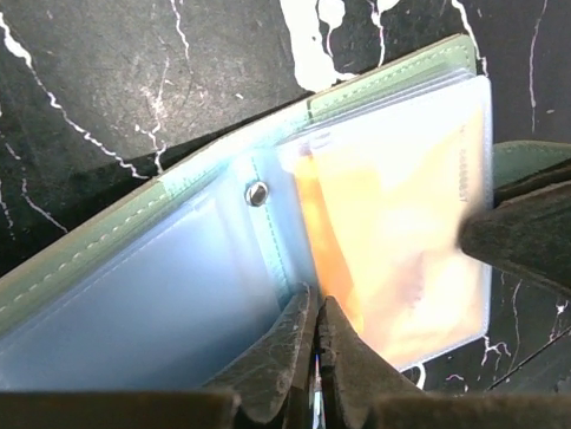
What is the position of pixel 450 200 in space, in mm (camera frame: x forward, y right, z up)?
(147, 48, 4)

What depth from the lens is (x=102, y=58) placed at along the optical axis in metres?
0.10

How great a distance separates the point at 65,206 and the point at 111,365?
0.04 metres

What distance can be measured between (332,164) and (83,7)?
64mm

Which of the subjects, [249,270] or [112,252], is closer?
[112,252]

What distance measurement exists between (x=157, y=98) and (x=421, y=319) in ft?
0.35

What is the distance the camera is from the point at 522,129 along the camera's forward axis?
0.18 m

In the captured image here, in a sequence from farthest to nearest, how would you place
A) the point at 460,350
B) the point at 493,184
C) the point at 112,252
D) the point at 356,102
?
1. the point at 460,350
2. the point at 493,184
3. the point at 356,102
4. the point at 112,252

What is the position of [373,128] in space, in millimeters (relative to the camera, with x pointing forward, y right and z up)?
(131, 23, 22)

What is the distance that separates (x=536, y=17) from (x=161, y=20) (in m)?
0.12

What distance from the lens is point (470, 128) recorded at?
139 mm

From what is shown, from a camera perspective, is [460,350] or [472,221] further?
[460,350]

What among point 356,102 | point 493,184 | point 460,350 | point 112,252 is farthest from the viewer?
point 460,350

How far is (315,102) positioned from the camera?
131 millimetres

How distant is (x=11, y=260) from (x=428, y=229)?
0.11m

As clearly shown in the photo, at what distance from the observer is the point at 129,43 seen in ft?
0.34

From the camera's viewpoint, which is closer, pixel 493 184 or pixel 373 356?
pixel 373 356

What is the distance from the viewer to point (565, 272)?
0.444ft

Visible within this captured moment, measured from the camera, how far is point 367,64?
135mm

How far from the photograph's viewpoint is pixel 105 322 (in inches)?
4.69

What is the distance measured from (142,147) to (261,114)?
0.096ft

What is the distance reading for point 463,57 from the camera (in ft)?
0.49

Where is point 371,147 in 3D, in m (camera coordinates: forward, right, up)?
(0.132, 0.022, 0.017)
